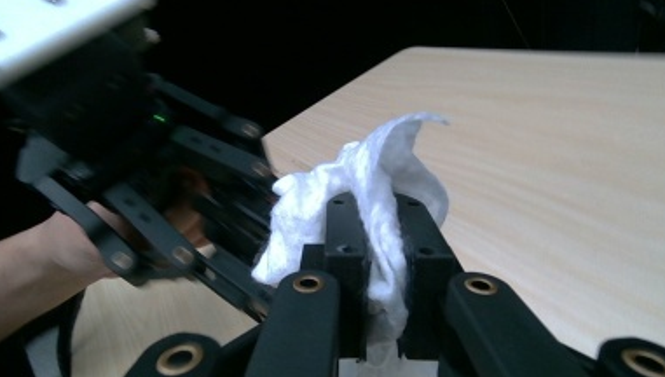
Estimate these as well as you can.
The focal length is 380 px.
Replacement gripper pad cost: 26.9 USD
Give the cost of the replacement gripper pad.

26.9 USD

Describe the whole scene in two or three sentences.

A black gripper in the foreground pinches a crumpled white cloth or tissue between its jaws above a light wood-grain tabletop. On the left, a second black linkage mechanism is slightly blurred, with a person's hand and forearm by it. The background behind the table is dark.

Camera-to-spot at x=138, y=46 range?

5.7 inches

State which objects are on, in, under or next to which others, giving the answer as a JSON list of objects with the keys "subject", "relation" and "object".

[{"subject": "crumpled white cloth or tissue", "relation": "in", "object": "jaws of the black gripper in the foreground"}, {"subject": "person's hand", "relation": "next to", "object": "black linkage mechanism on the left"}]

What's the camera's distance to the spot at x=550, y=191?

11.4 inches

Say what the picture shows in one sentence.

A black mechanical gripper holds a crumpled white cloth or tissue over a light wooden table, with a person's hand at another black mechanism on the left.

